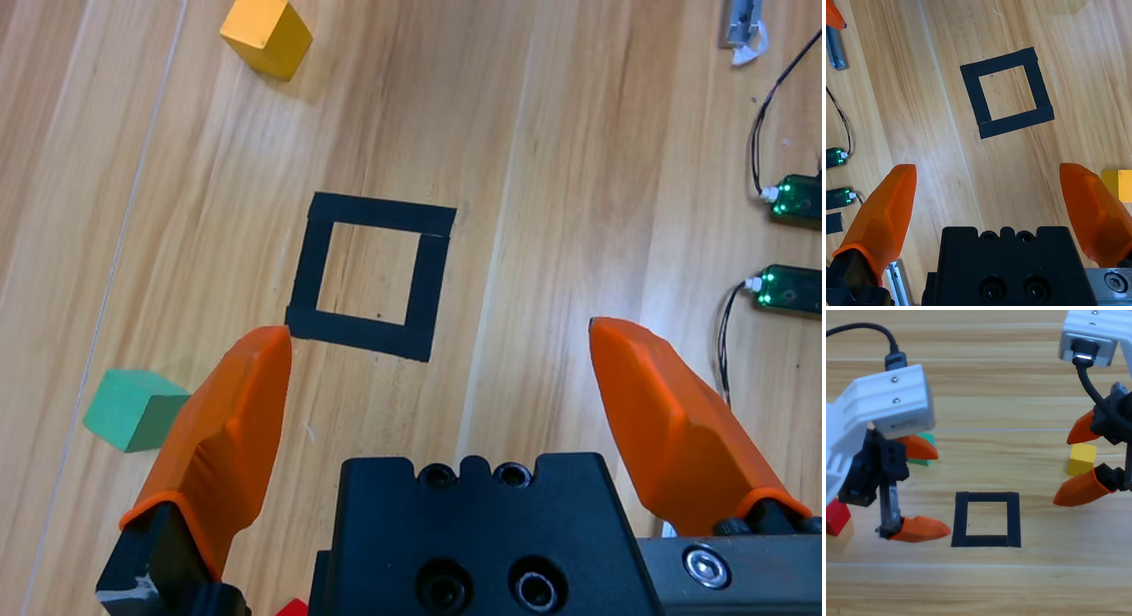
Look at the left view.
A string stretched from the green cube at (135, 408) to the yellow cube at (266, 33) would measure 26.1cm.
